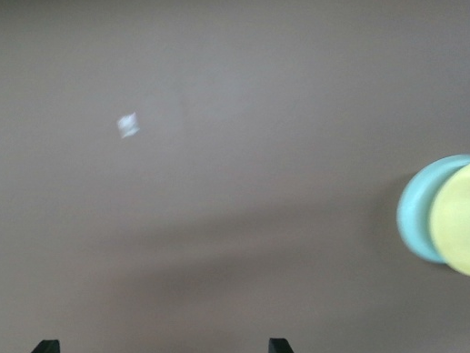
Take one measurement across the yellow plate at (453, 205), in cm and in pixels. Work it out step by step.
Real size ≈ 13.3 cm
Edge pixels: (451, 176), (451, 267)
Apparent size = 267 - 176 = 91 px
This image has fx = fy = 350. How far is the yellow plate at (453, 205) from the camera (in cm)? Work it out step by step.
Distance from the camera = focal length · real size / apparent size = 350 · 13.3 / 91 = 51.2 cm
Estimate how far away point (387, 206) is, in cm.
58.4
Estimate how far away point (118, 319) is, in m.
0.643
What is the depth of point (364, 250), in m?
0.598
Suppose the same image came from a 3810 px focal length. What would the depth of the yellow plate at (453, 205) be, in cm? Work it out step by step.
Distance from the camera = focal length · real size / apparent size = 3810 · 13.3 / 91 = 556.8 cm
